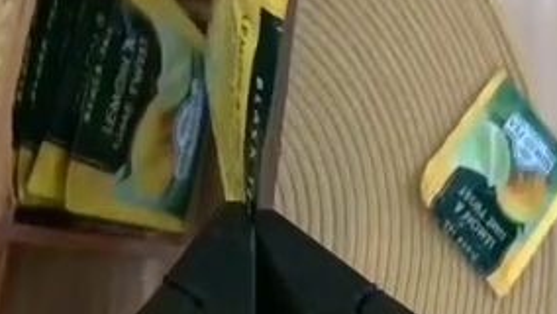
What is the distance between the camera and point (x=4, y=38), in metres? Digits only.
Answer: 0.195
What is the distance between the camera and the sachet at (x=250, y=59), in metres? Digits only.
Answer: 0.109
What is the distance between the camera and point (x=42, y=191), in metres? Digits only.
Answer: 0.136
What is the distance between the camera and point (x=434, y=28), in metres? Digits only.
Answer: 0.284
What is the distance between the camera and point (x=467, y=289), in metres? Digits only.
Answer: 0.284
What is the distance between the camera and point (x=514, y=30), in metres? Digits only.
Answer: 0.309
